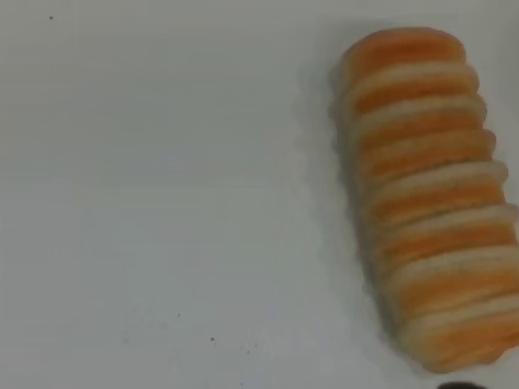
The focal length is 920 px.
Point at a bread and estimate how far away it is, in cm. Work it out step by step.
Location: (448, 258)
Opposite edges: (392, 30), (475, 363)
Size in the image = sqrt((475 - 392)^2 + (363 - 30)^2) = 343 px
Real size ≈ 12.1 cm
Distance = focal length * real size / size in the image = 920 * 12.1 / 343 = 32.5 cm
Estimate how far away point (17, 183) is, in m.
0.341
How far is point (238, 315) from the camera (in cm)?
34.1
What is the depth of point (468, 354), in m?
0.321
